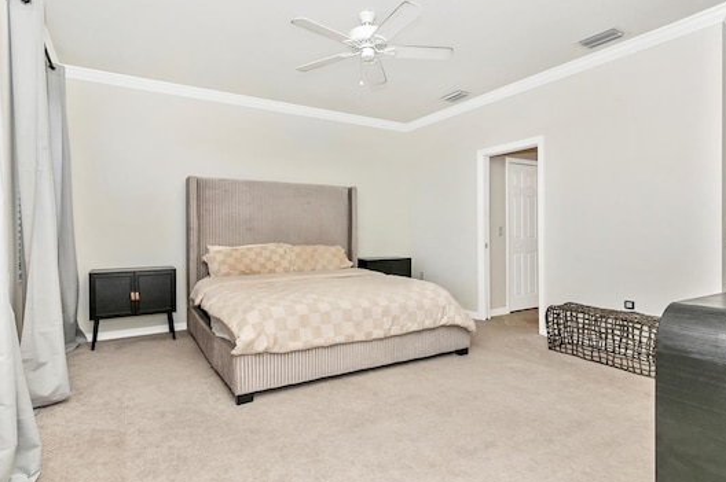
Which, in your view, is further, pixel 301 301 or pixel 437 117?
pixel 437 117

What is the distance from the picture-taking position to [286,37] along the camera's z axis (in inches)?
130

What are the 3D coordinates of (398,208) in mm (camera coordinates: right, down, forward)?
(494, -478, 6108)

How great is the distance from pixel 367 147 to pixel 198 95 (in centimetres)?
228

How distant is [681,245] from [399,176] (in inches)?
139

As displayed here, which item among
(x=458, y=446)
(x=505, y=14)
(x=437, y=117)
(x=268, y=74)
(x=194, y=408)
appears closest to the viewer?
(x=458, y=446)

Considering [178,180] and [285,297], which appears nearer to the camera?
[285,297]

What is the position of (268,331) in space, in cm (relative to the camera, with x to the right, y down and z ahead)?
(-60, 57, 267)

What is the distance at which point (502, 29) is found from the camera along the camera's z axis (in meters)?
3.27

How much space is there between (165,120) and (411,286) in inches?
122

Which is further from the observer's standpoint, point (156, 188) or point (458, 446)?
point (156, 188)

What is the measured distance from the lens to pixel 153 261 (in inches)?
171

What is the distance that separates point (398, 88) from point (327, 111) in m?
1.15

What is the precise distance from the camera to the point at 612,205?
12.3 feet

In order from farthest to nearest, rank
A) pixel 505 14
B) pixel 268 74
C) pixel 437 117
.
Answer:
1. pixel 437 117
2. pixel 268 74
3. pixel 505 14

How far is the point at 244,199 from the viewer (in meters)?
4.73

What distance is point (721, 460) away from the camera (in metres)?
1.50

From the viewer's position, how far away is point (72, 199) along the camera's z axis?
3717 millimetres

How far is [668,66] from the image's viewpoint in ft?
11.0

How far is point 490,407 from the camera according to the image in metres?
2.58

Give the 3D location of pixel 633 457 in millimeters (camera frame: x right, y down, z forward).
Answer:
(1251, 1007, 2032)

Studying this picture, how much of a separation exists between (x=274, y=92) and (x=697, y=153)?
3.88m

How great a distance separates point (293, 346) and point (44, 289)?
59.3 inches
